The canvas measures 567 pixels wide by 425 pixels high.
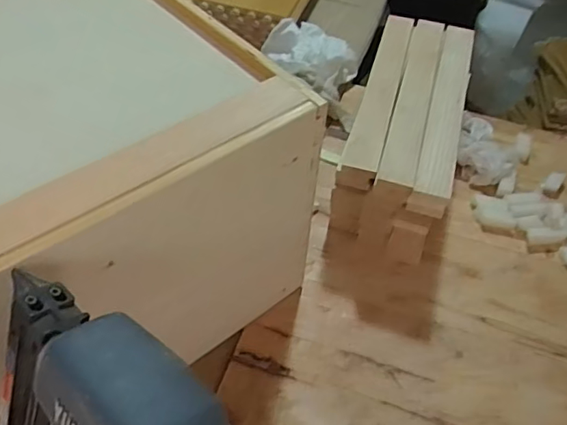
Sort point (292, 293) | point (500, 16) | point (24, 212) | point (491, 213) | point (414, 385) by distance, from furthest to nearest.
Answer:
1. point (500, 16)
2. point (491, 213)
3. point (292, 293)
4. point (414, 385)
5. point (24, 212)

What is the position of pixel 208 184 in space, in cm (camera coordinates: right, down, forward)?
(-5.8, -2.1, 41.7)

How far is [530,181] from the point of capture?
30.35 inches

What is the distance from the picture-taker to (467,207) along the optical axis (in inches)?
29.22

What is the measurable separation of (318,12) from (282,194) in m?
0.698

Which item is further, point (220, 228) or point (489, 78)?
point (489, 78)

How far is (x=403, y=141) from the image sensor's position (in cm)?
63.7

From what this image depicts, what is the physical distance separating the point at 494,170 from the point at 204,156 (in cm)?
50.5

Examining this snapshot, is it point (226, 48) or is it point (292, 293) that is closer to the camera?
point (226, 48)

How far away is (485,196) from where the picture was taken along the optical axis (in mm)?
740

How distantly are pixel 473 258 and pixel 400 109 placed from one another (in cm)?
21.2

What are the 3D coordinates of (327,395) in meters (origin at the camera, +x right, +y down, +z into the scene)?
(0.046, 0.192, 0.568)

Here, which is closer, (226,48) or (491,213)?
(226,48)

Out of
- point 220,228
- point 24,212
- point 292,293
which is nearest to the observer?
point 24,212

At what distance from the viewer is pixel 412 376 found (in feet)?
1.924

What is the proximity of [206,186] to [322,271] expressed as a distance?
0.942ft

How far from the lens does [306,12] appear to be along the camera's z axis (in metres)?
1.074

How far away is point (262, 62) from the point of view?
0.480 metres

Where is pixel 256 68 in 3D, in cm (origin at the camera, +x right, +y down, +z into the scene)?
(-2.4, -12.6, 47.6)

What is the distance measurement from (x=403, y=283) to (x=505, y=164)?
247mm

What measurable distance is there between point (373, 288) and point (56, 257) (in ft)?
1.319

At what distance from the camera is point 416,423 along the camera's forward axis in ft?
1.813

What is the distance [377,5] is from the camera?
1089 millimetres
